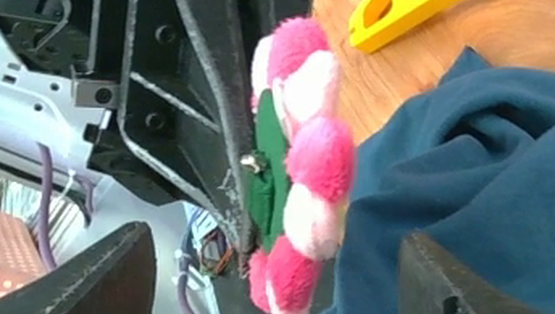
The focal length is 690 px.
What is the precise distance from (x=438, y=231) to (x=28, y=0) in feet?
0.775

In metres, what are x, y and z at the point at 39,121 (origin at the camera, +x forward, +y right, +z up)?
(0.486, -0.165, 0.025)

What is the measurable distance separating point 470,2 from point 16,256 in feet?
2.256

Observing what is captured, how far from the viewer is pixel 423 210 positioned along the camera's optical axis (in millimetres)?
216

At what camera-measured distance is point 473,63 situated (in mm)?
431

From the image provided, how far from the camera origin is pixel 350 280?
19.6 centimetres

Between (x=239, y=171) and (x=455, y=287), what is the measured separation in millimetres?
94

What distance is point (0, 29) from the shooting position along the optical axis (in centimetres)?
35.3

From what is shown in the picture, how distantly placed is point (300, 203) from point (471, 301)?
64mm

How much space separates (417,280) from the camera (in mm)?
118

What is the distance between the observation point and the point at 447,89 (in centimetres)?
30.2

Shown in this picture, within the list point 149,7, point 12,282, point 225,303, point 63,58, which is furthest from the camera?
point 12,282

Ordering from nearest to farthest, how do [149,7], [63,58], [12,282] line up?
[149,7]
[63,58]
[12,282]

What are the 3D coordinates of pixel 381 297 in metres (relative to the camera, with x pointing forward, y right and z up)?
(0.193, 0.029, -0.039)

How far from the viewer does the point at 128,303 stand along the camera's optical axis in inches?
5.01

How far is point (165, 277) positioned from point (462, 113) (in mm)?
444

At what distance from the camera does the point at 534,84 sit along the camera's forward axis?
27.4 centimetres

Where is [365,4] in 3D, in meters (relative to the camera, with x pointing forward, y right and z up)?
(0.536, 0.069, 0.119)

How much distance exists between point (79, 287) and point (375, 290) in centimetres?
10.7

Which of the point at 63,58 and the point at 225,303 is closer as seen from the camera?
the point at 63,58

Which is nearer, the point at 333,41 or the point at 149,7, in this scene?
the point at 149,7

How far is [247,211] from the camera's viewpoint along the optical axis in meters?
0.183
